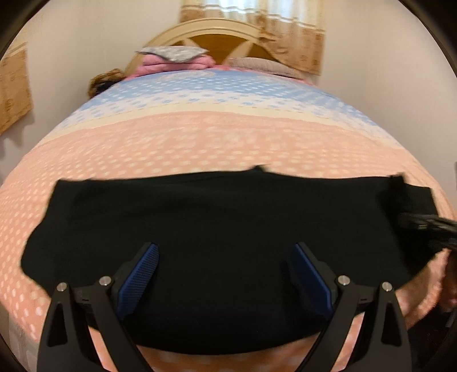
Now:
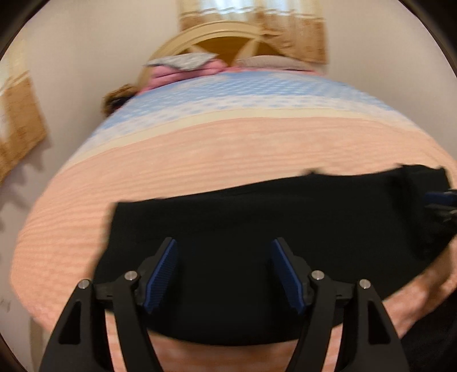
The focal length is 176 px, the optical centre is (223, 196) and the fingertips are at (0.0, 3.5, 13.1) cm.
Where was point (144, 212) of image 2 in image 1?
[81, 190]
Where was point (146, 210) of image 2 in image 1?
[84, 188]
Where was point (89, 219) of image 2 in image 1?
[40, 196]
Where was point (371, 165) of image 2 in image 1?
[339, 171]
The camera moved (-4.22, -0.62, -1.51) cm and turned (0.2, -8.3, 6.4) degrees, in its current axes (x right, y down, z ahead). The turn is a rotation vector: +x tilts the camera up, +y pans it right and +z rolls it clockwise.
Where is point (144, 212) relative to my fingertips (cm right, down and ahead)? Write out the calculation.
Same point in image 1: (81, 190)
Lens distortion: too large to triangulate
Depth ≈ 17.8 cm
Right of the camera ≈ -8.7 cm
Down from the camera ≈ 1.7 cm
Offset = (right, down, depth) − fingertips = (-8.7, 1.7, 17.8) − (0.0, 3.5, 13.1) = (-8.7, -1.8, 4.7) cm
Between the fingers? no
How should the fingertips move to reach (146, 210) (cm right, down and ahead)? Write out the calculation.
Same point in image 1: (84, 188)
Lens distortion: too large to triangulate
Depth ≈ 17.9 cm
Right of the camera ≈ -8.4 cm
Down from the camera ≈ 1.5 cm
Offset = (right, down, depth) − fingertips = (-8.4, 1.5, 17.9) − (0.0, 3.5, 13.1) = (-8.4, -2.0, 4.8) cm
Between the fingers? no
